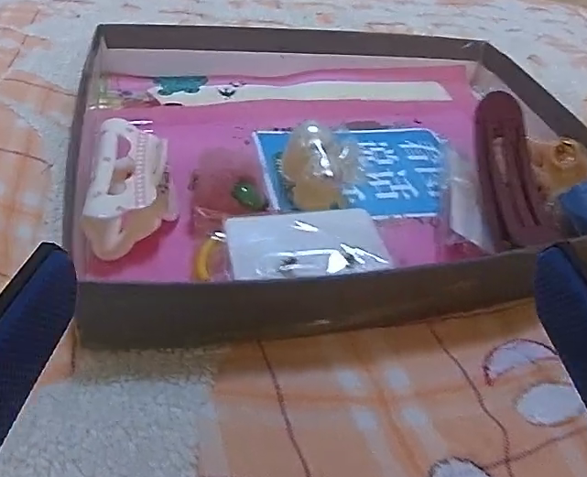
The maroon hair clip at column 505, row 168 lies at roughly 29 cm from the camera.
Relative to the camera, pixel column 345, row 189 sits at a depth of 30 cm.
The 3D distance between the maroon hair clip at column 505, row 168 and the shallow brown cardboard tray at column 303, row 308 comes to 15 cm.
Seen from the camera, pixel column 358, row 109 lies at a depth of 38 cm.
The actual distance between pixel column 301, row 424 and pixel column 358, row 109 is close to 24 cm.
Of the shallow brown cardboard tray at column 303, row 308 and pixel column 33, row 409, the camera is closer to pixel column 33, row 409.
From where the picture was taken, pixel column 406, row 384 is about 22 cm away.
From the viewpoint of this photo, pixel column 358, row 313 is 23 cm away.
